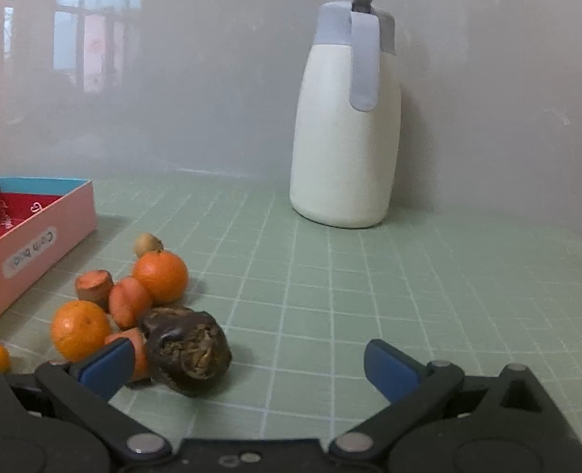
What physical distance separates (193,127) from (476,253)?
0.449m

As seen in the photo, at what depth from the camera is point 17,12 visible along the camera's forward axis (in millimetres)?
444

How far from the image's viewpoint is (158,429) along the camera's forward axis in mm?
157

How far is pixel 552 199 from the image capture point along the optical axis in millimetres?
502

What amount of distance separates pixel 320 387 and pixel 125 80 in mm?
548

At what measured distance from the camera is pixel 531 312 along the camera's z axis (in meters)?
0.294

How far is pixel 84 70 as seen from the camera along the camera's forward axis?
1.630 ft

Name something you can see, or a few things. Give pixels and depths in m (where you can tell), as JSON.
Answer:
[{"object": "small tan nut-like fruit", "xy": [146, 244]}, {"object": "green gridded table", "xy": [402, 291], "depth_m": 0.311}, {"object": "dark wrinkled fruit", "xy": [188, 345], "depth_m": 0.173}]

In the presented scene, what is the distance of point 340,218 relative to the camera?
0.420 meters

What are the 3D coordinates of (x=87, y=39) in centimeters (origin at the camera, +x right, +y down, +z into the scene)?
(-34.2, -35.5, 47.4)

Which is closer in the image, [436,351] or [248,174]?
[436,351]

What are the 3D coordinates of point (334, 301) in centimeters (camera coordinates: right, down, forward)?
(3.6, 5.3, 28.7)

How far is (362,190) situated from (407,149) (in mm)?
157

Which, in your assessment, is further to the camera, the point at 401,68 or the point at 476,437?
the point at 401,68

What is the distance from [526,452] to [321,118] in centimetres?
38.2

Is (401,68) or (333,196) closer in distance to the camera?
(333,196)

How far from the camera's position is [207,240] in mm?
366

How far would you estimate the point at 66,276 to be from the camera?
0.274m
